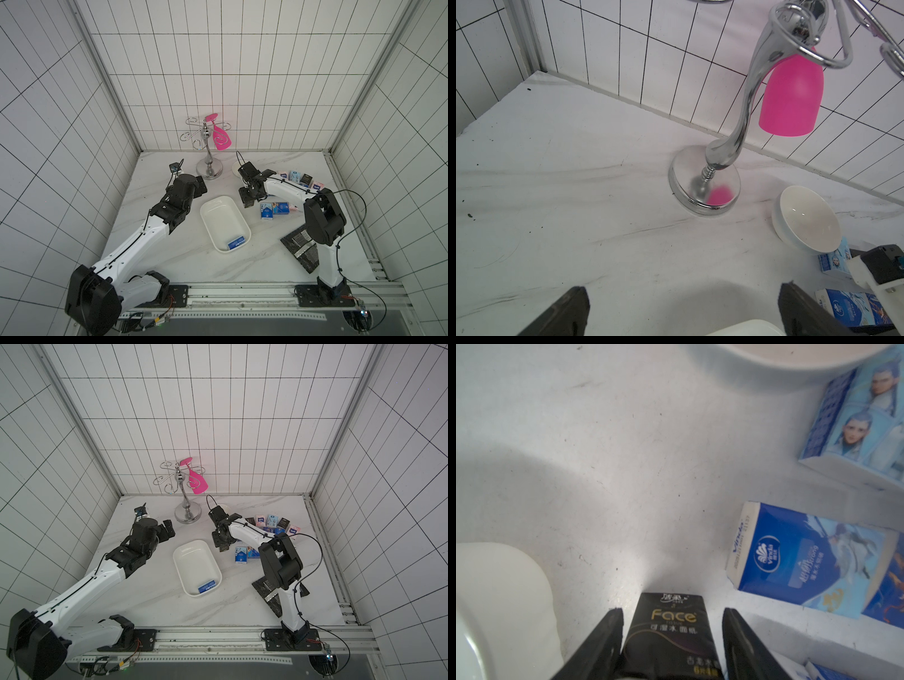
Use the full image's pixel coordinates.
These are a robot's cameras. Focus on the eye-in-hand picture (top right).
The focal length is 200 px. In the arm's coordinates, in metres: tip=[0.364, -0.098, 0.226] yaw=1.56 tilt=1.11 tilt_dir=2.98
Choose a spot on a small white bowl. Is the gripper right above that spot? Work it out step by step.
Small white bowl: pixel (806, 223)
Spot straight below the gripper: (629, 317)
Gap right in the image: about 0.315 m
Gap up in the image: about 0.147 m
Image right, in the arm's axes = (cos(yaw), sin(yaw)) = (cos(1.56), sin(1.56)) = (0.011, 1.000)
Image up, in the arm's axes = (-sin(yaw), cos(yaw)) = (-1.000, 0.011)
Move = gap right * image right + gap up * image up = 0.315 * (0.011, 1.000) + 0.147 * (-1.000, 0.011) = (-0.144, 0.317) m
Target = tip + move = (0.364, -0.098) + (-0.144, 0.317) = (0.220, 0.219) m
Distance to move = sqrt((-0.144)^2 + 0.317^2) = 0.348 m
Lined up (within 0.02 m)? 0.348 >= 0.02, so no
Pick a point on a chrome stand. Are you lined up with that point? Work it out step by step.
Chrome stand: pixel (705, 185)
Spot straight below the gripper: (629, 317)
Gap right in the image: about 0.113 m
Gap up in the image: about 0.197 m
Image right, in the arm's axes = (cos(yaw), sin(yaw)) = (cos(1.56), sin(1.56)) = (0.011, 1.000)
Image up, in the arm's axes = (-sin(yaw), cos(yaw)) = (-1.000, 0.011)
Move = gap right * image right + gap up * image up = 0.113 * (0.011, 1.000) + 0.197 * (-1.000, 0.011) = (-0.196, 0.115) m
Target = tip + move = (0.364, -0.098) + (-0.196, 0.115) = (0.168, 0.017) m
Distance to move = sqrt((-0.196)^2 + 0.115^2) = 0.227 m
Lined up (within 0.02 m)? 0.227 >= 0.02, so no
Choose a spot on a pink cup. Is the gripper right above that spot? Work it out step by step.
Pink cup: pixel (790, 99)
Spot straight below the gripper: (629, 317)
Gap right in the image: about 0.163 m
Gap up in the image: about 0.224 m
Image right, in the arm's axes = (cos(yaw), sin(yaw)) = (cos(1.56), sin(1.56)) = (0.011, 1.000)
Image up, in the arm's axes = (-sin(yaw), cos(yaw)) = (-1.000, 0.011)
Move = gap right * image right + gap up * image up = 0.163 * (0.011, 1.000) + 0.224 * (-1.000, 0.011) = (-0.222, 0.165) m
Target = tip + move = (0.364, -0.098) + (-0.222, 0.165) = (0.142, 0.067) m
Distance to move = sqrt((-0.222)^2 + 0.165^2) = 0.277 m
Lined up (within 0.02 m)? 0.277 >= 0.02, so no
